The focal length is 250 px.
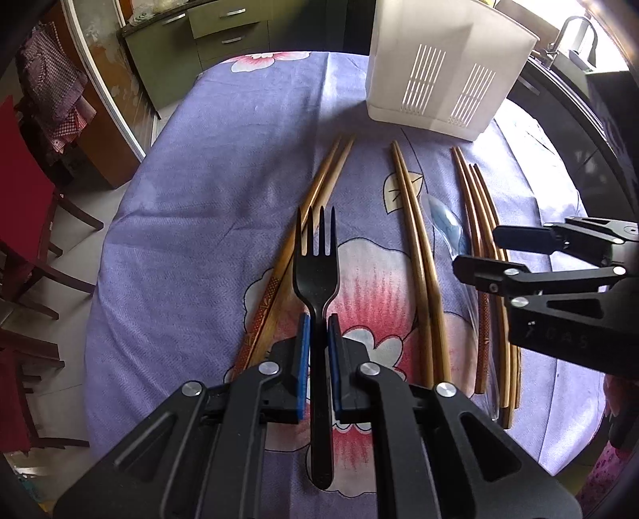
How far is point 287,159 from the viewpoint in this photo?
0.630 feet

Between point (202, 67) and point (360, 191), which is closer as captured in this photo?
point (360, 191)

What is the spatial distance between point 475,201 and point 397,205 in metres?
0.080

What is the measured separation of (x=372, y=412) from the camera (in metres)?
0.065

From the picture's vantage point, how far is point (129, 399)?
0.118m

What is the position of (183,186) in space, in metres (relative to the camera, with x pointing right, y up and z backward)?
(-0.116, 0.065, -0.183)

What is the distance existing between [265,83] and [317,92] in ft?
0.241

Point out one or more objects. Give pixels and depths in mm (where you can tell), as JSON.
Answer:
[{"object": "purple flowered cloth", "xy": [179, 191], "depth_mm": 181}, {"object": "tap", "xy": [594, 38]}, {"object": "black plastic fork", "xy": [318, 259], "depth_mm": 141}]

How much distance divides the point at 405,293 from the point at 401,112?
17.5 centimetres

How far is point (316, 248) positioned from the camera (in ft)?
0.523

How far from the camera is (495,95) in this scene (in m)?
0.147

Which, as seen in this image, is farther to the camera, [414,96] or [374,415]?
[414,96]

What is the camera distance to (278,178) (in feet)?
0.605

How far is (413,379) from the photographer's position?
13.4 centimetres

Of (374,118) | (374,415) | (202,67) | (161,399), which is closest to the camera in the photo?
(374,415)

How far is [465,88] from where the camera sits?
0.153 m

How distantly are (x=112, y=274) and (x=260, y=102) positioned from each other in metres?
0.230

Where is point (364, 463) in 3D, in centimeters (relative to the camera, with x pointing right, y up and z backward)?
(2.9, -12.6, -11.2)
